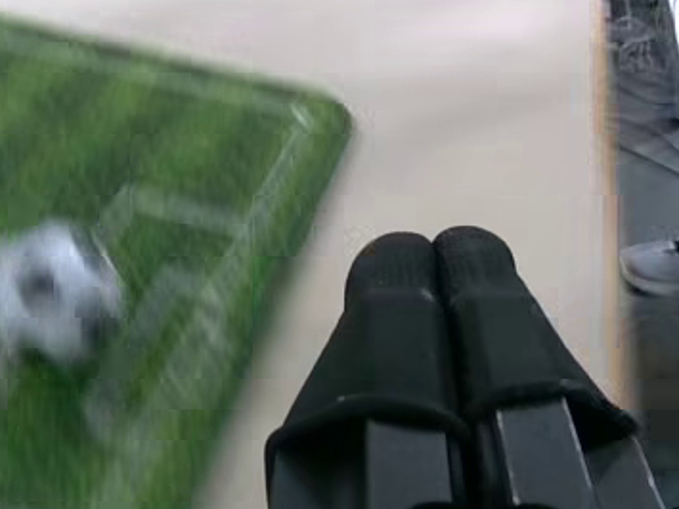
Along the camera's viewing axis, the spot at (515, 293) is 8.2 centimetres out.
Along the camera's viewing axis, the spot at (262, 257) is 16.6 centimetres out.
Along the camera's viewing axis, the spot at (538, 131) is 21.4 centimetres out.
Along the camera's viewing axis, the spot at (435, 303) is 8.1 centimetres out.
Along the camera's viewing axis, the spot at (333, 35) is 24.2 centimetres out.
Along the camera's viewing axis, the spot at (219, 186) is 18.3 centimetres out.
